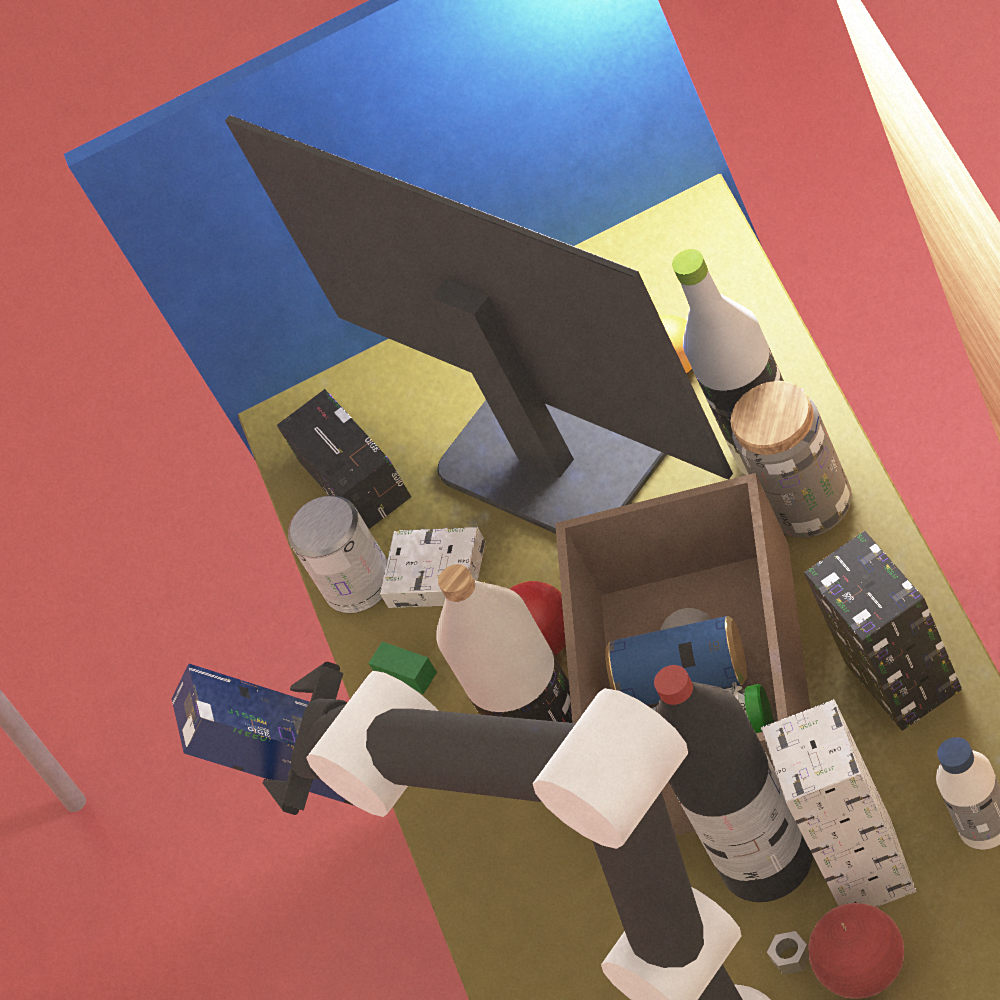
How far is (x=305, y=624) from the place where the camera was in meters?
4.705

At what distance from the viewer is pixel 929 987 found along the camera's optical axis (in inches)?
127.69

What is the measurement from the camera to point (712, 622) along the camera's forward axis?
11.261ft

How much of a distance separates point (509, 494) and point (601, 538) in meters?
0.201

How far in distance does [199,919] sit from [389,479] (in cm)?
96.3

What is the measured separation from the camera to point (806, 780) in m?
3.159

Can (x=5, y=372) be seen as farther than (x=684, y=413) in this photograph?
Yes

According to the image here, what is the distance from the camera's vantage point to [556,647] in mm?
3553

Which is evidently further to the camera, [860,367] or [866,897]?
[860,367]

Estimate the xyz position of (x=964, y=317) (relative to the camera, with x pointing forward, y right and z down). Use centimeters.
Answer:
(408.3, 51.6, -20.3)

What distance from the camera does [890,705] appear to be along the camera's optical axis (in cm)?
337.3

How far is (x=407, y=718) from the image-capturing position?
3018mm

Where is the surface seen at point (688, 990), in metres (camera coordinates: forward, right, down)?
(3.080, 0.158, 0.411)

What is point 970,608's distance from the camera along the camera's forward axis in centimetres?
438.9

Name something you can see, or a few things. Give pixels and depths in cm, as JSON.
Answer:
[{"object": "block", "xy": [404, 666], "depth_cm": 360.4}, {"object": "bottle", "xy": [732, 791], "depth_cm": 320.5}]

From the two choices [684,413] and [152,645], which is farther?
[152,645]

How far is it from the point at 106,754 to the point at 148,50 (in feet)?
4.072

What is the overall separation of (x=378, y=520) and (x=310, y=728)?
1.894 ft
